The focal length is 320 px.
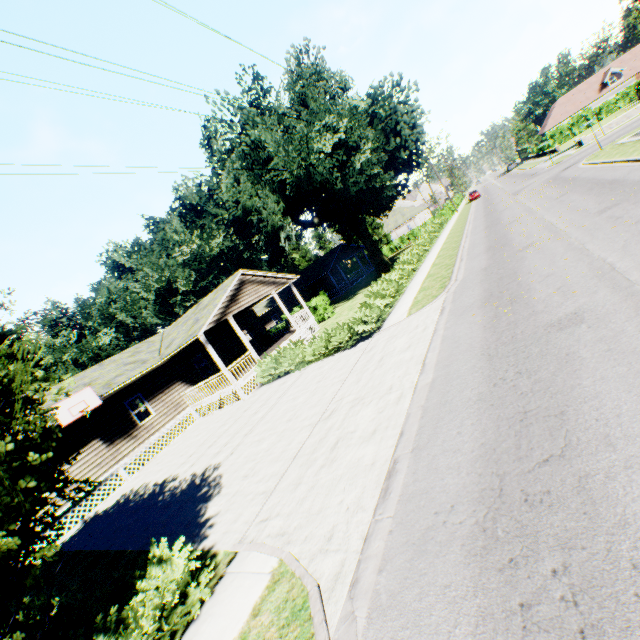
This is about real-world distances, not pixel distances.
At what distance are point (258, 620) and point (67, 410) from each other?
14.7m

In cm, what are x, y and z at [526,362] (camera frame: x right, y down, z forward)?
(408, 84, 632)

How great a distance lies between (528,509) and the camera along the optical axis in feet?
12.4

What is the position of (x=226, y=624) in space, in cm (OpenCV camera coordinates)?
(-137, 446, 469)

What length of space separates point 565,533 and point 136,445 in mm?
19514

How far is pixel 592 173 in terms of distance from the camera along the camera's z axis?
19188 millimetres

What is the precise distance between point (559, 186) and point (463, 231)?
7617 millimetres

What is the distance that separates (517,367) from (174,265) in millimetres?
50743

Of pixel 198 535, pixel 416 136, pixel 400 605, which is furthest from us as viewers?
pixel 416 136

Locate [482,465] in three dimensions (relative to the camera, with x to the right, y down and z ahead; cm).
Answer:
(239, 214, 471)

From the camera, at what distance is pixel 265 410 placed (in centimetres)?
1397

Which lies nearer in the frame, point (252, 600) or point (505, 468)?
point (505, 468)

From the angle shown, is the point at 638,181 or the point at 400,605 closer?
the point at 400,605

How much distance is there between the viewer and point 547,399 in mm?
5129

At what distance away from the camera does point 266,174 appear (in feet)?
91.2

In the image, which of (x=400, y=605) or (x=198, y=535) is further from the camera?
(x=198, y=535)

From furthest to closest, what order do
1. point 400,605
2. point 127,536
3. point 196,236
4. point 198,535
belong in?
point 196,236 > point 127,536 > point 198,535 > point 400,605

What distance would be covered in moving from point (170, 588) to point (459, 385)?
6560 millimetres

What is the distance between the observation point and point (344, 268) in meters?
62.9

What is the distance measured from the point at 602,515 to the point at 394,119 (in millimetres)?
30006

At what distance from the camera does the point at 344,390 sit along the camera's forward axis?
10.6 metres

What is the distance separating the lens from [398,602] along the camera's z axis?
12.0 ft

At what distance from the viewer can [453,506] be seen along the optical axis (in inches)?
172
